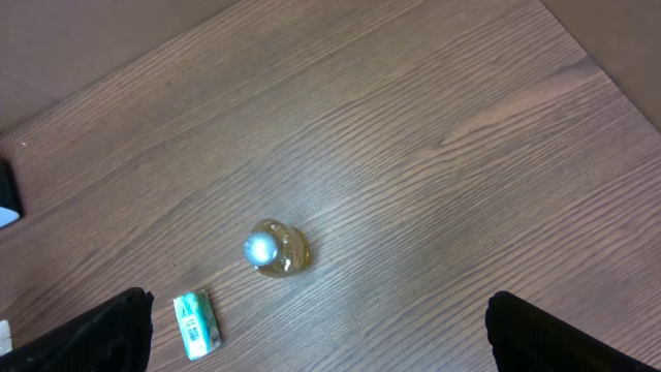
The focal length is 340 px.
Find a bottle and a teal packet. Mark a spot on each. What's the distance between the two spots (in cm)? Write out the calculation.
Bottle: at (276, 251), depth ≈ 36.8 cm
Teal packet: at (193, 311), depth ≈ 40.4 cm
Offset in the image plane ≈ 13.3 cm
Depth offset = 40.4 - 36.8 = 3.6 cm
Distance = √(offset in the image plane² + depth offset²) = √(13.3² + 3.6²) = 13.8 cm
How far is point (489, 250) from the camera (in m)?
0.437
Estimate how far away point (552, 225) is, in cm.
43.7
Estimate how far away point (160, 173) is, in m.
0.498
